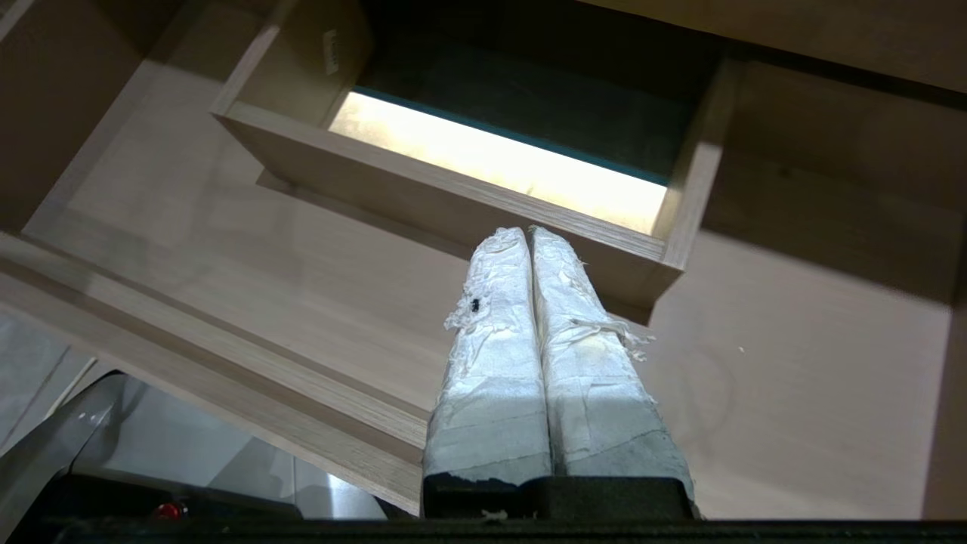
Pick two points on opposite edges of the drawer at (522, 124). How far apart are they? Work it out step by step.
Actual span: about 41.1 cm
Endpoints: (262, 30), (709, 192)
Apparent span = sqrt((709 - 262)^2 + (192 - 30)^2) = 475 px
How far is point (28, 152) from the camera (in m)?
0.52
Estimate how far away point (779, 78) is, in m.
0.40
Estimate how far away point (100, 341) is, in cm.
31.1
